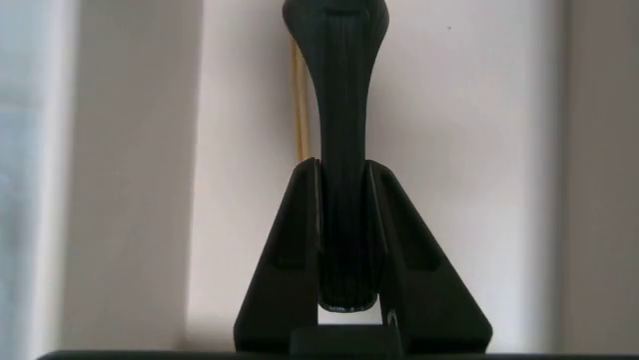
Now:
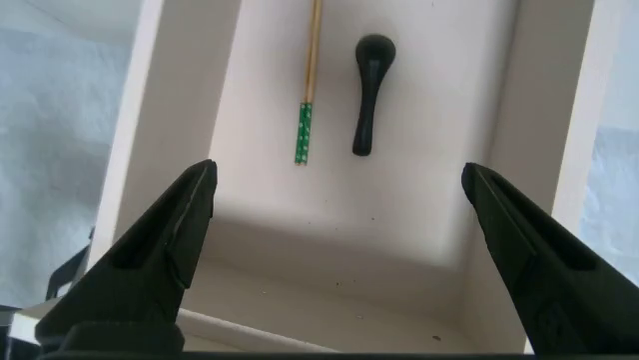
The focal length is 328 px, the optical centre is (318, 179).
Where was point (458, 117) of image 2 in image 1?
[507, 167]
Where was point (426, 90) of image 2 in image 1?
[457, 137]
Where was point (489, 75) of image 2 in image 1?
[541, 107]
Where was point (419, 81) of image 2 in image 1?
[446, 127]
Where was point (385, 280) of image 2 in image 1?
out of view
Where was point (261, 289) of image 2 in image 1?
out of view
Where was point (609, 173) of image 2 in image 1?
out of view
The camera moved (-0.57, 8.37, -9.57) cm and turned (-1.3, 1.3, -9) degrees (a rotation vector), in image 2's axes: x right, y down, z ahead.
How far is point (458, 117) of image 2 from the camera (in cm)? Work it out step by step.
Same point in image 1: (507, 167)
Lens distortion: small
Without the rotation = (507, 167) rotated by (1.3, -1.3, 9) degrees = (497, 189)
Parallax in y = 189 - 117 = 72 px
Pixels from centre = 189 - 179 = 10 px
Depth = (focal length * move down - pixels from centre * move ahead) / parallax = (328 * 8.37 - 10 * (-9.57)) / 72 = (2745.36 - (-95.7)) / 72 = 2841.06 / 72 = 39.5 cm
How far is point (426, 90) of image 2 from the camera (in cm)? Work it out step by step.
Same point in image 1: (457, 137)
Lens distortion: small
Without the rotation = (457, 137) rotated by (1.3, -1.3, 9) degrees = (454, 151)
Parallax in y = 151 - 90 = 61 px
Pixels from centre = 151 - 179 = -28 px
Depth = (focal length * move down - pixels from centre * move ahead) / parallax = (328 * 8.37 - (-28) * (-9.57)) / 61 = (2745.36 - 267.96) / 61 = 2477.4 / 61 = 40.6 cm
